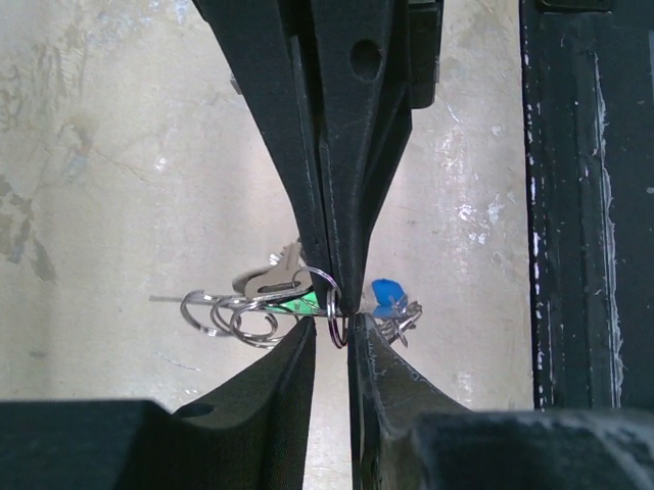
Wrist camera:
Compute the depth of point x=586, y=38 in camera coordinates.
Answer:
36 cm.
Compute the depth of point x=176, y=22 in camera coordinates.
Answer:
36 cm.
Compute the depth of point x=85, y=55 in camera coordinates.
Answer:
36 cm.
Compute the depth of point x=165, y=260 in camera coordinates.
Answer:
34 cm.
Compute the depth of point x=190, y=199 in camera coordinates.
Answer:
34 cm.
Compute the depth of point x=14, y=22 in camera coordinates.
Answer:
36 cm.
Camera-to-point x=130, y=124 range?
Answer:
35 cm.
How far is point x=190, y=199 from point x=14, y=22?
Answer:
20 cm.
